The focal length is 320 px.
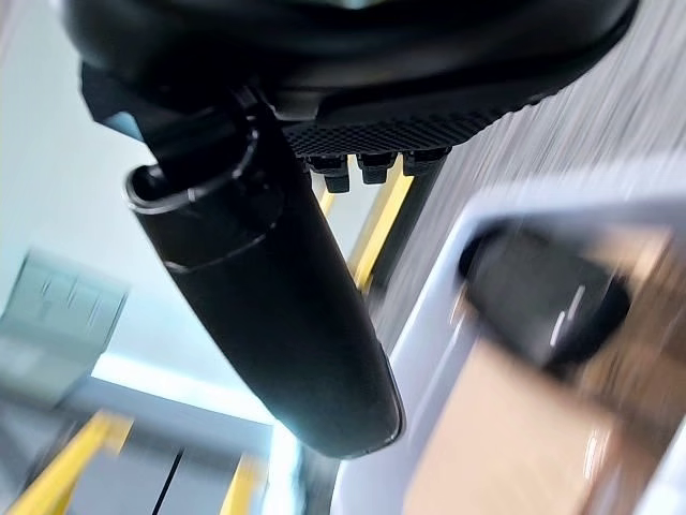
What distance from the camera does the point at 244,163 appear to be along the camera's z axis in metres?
0.049

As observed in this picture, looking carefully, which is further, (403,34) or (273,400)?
(273,400)

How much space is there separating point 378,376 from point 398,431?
0.097ft

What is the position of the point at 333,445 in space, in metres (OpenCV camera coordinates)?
(-0.002, 0.048, 0.087)

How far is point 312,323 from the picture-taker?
0.063 m

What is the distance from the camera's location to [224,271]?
0.055 metres

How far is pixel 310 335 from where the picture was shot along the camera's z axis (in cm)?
6.4

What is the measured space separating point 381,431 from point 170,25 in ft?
0.317

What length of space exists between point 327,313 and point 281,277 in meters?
0.013

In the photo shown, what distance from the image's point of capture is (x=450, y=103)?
0.055 m

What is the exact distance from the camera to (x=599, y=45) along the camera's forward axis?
4.8cm

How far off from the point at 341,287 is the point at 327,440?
46mm

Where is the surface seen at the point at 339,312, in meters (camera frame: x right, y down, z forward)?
(-0.001, 0.009, 0.065)

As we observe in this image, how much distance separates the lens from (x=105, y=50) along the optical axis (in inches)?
1.77

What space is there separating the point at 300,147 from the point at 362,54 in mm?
33

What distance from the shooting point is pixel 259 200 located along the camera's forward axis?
5.1cm

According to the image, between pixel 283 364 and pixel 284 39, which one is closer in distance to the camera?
pixel 284 39

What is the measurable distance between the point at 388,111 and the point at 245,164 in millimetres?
27

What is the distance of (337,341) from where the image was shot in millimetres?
67

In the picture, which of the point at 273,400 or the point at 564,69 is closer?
the point at 564,69

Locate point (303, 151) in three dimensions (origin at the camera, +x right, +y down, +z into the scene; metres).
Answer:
(-0.010, -0.029, 0.081)
